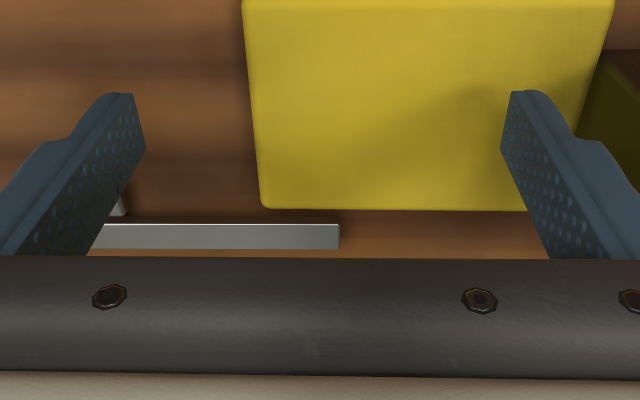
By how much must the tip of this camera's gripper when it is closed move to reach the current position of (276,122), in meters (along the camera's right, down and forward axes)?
(-0.015, -0.002, 0.017)

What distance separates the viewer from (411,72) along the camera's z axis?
0.547ft

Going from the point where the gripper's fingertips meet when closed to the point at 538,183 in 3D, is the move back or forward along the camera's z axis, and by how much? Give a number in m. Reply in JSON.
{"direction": "back", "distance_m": 0.030}

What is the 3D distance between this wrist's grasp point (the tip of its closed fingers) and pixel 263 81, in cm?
2.4

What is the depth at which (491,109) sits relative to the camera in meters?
0.17

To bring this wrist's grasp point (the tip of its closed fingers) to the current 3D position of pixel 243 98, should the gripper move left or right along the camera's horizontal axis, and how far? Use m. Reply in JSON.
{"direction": "left", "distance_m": 0.027}

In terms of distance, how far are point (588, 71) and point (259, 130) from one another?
106 mm

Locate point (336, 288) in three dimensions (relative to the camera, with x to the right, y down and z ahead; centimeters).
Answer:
(0.2, 1.2, 7.4)

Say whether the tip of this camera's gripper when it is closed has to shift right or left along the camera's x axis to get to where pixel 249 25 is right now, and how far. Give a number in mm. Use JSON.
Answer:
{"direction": "left", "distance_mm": 21}

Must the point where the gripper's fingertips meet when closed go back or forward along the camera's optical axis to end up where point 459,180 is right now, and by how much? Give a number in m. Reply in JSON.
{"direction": "forward", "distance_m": 0.029}

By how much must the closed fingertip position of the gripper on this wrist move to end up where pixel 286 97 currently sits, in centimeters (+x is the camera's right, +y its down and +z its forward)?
(-1.1, -0.9, 1.1)

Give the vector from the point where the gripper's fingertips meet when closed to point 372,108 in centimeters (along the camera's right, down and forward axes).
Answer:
(1.7, -0.6, 1.3)

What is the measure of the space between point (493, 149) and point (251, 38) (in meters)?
0.09

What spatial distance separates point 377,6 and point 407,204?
74 mm

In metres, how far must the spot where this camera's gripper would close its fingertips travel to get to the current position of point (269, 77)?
0.02

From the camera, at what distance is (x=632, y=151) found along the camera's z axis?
0.476 feet

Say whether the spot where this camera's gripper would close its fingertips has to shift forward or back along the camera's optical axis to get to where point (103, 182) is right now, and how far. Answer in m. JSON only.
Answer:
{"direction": "back", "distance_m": 0.025}

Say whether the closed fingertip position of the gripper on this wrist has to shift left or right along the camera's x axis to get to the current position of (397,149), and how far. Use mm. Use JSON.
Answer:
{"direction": "right", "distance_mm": 27}

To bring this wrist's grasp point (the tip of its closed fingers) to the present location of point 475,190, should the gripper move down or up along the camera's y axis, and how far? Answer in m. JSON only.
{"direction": "down", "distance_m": 0.021}

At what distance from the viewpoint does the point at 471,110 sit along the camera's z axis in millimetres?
174
